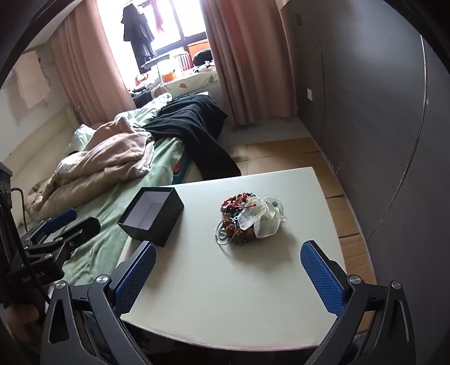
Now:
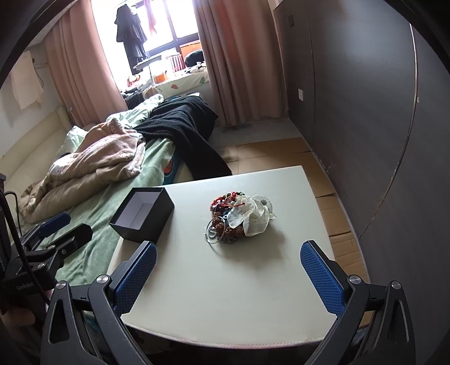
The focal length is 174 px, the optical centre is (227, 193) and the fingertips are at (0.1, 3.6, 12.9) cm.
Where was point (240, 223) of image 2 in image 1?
[251, 225]
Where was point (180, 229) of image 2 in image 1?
[189, 230]
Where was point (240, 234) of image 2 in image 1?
[251, 236]
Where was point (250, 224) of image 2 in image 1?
[261, 226]
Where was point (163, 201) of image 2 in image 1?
[173, 201]
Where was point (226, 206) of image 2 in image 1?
[237, 207]
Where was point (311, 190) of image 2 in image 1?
[321, 191]
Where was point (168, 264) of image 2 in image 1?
[176, 265]
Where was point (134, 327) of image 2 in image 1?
[141, 327]
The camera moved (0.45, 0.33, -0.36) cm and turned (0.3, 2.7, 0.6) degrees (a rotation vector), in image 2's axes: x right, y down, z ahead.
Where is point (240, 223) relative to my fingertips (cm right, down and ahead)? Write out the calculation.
In image 1: (251, 225)
Lens distortion: small
Corrected for the turn = (251, 225) rotated by (-0.3, -2.7, -0.6) degrees = (243, 226)
Shift in x = 243 - 240 = 3 px, too small to triangulate
Depth ≈ 27.6 cm
Right of the camera = (x - centre x) × depth / focal length = (240 - 227) × 27.6 / 174 = 2.1 cm
Down from the camera = (y - centre y) × depth / focal length = (223 - 193) × 27.6 / 174 = 4.8 cm
Offset = (right, down, depth) - fingertips = (2.1, 4.8, 27.6) - (0.1, 3.6, 12.9) = (2.0, 1.2, 14.7) cm
Between the fingers? no
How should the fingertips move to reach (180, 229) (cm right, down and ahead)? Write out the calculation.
In image 1: (189, 230)
Lens distortion: small
Corrected for the turn = (189, 230) rotated by (-0.3, -2.7, -0.6) degrees = (181, 232)
Shift in y = 232 - 229 = 3 px, too small to triangulate
Depth ≈ 33.9 cm
Right of the camera ≈ -9.7 cm
Down from the camera ≈ 7.4 cm
Offset = (right, down, depth) - fingertips = (-9.7, 7.4, 33.9) - (0.1, 3.6, 12.9) = (-9.8, 3.8, 21.0) cm
Between the fingers? no
